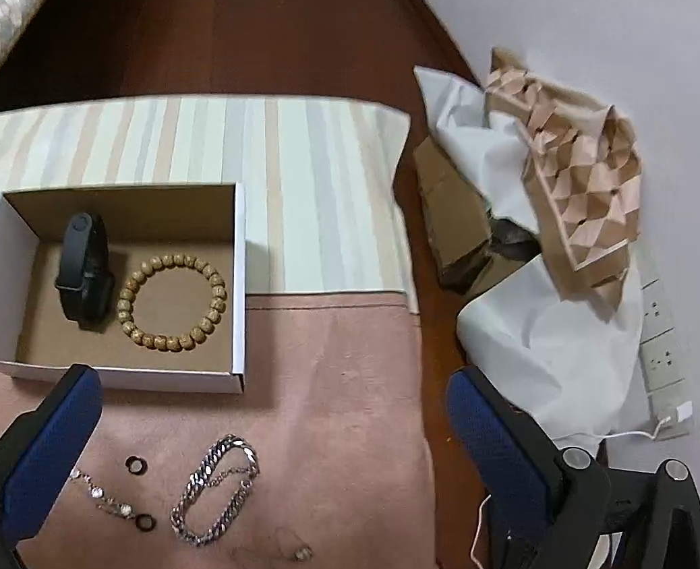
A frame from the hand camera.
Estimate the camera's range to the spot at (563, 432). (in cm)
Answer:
54.5 centimeters
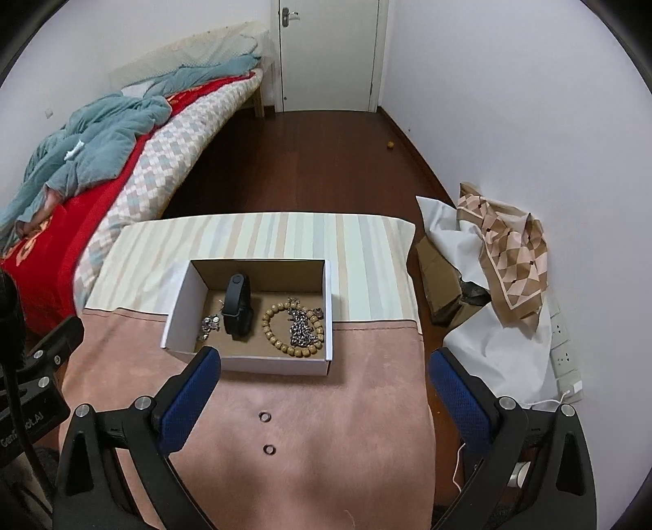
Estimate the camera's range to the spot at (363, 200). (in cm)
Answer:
112.1 centimeters
